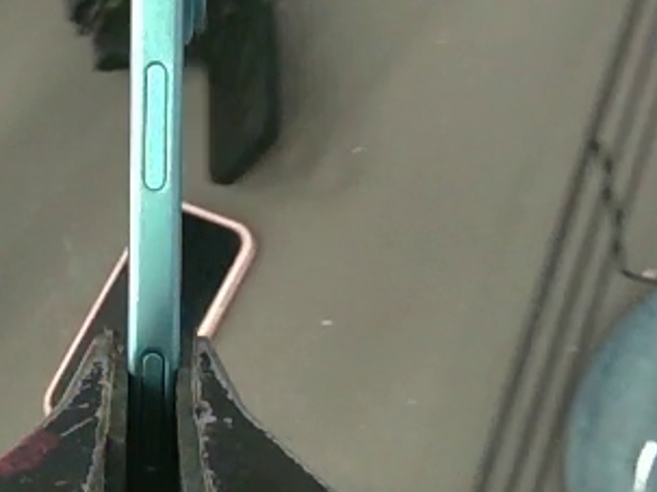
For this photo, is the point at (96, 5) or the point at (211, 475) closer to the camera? the point at (211, 475)
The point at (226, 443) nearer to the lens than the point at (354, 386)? yes
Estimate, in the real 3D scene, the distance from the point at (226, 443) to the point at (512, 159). ~40.9cm
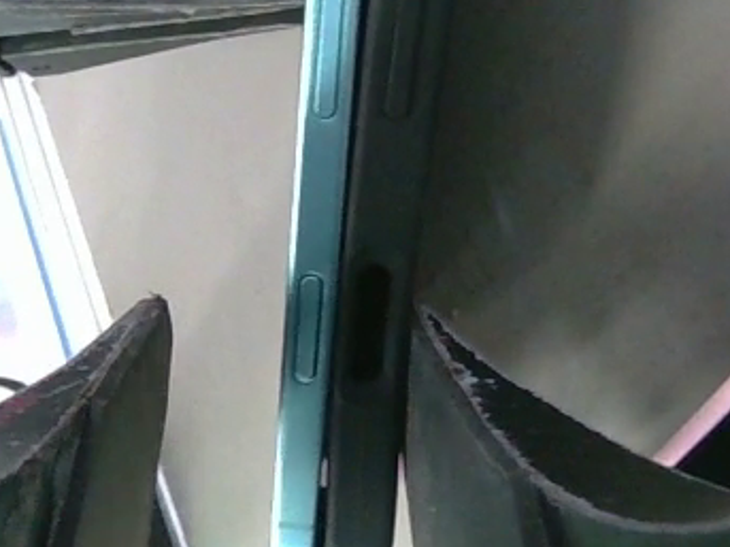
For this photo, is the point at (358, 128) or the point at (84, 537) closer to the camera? the point at (84, 537)
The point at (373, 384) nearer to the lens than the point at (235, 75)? yes
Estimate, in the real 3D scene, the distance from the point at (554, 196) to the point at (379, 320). ~4.2cm
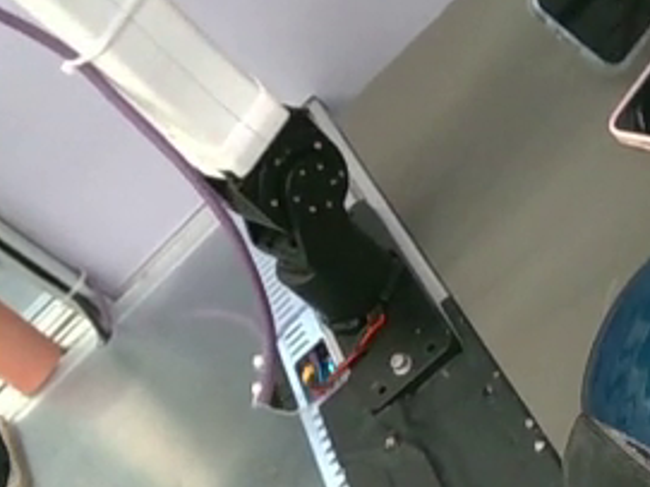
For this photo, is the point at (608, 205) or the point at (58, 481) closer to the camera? the point at (608, 205)
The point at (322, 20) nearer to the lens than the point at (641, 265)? no
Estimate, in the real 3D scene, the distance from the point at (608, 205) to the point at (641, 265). ~5.6cm
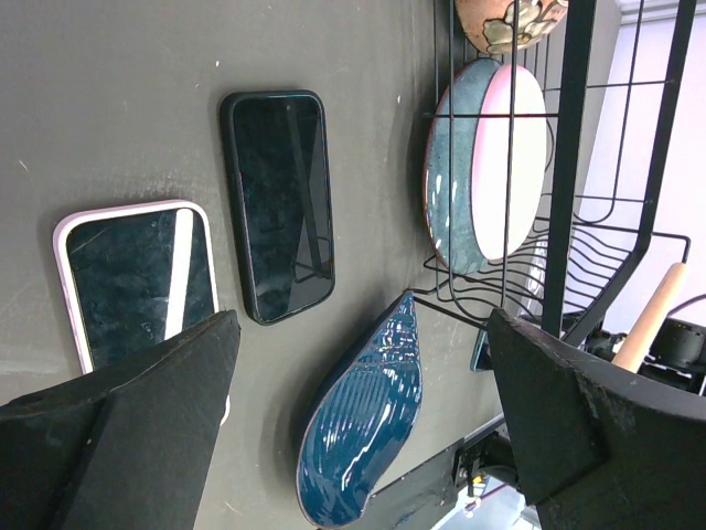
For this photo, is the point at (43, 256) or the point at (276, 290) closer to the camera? the point at (43, 256)
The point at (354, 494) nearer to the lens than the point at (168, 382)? no
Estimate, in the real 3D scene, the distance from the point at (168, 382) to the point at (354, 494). ~35.1cm
